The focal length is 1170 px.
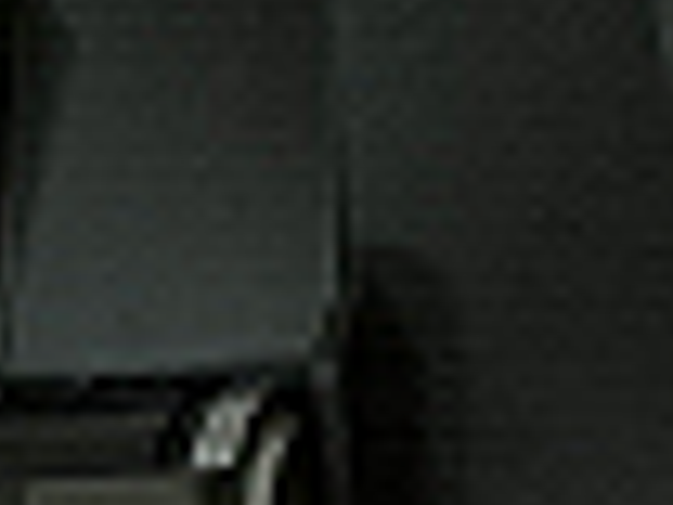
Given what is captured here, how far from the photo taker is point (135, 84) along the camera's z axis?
1.806ft

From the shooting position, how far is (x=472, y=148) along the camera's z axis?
0.44 m

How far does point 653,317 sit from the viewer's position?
0.42 metres

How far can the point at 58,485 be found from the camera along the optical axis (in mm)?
356

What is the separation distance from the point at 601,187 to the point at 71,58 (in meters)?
0.27

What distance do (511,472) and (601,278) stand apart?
7.5cm

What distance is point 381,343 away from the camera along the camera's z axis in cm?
43.3

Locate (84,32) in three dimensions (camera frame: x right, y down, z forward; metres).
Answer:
(-0.125, -0.109, 0.565)

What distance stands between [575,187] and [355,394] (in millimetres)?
108

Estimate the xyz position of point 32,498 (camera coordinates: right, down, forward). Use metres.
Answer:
(-0.093, 0.075, 0.351)

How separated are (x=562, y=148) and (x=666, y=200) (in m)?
0.04

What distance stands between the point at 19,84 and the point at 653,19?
11.91 inches

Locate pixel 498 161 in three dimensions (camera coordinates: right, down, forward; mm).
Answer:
(58, -34, 436)

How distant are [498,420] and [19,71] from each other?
301mm

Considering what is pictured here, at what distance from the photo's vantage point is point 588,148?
0.43m

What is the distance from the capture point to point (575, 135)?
0.43 metres

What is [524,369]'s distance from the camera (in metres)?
0.42

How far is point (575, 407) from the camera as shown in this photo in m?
0.42
